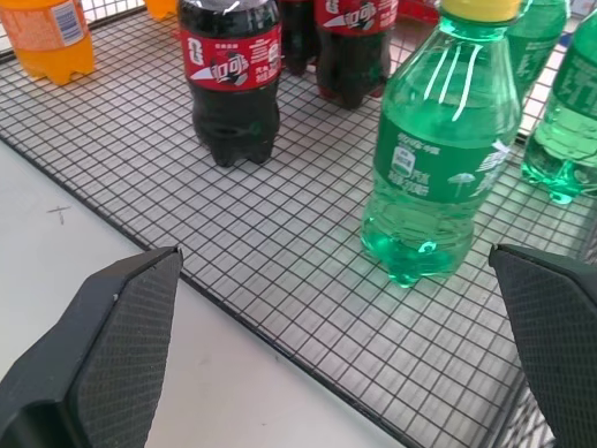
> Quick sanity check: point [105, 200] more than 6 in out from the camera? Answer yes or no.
yes
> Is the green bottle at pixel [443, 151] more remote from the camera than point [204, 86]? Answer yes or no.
no
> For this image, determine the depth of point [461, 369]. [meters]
0.232
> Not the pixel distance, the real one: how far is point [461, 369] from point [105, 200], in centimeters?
24.3
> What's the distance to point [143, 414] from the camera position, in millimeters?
77
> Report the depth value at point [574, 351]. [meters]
0.072
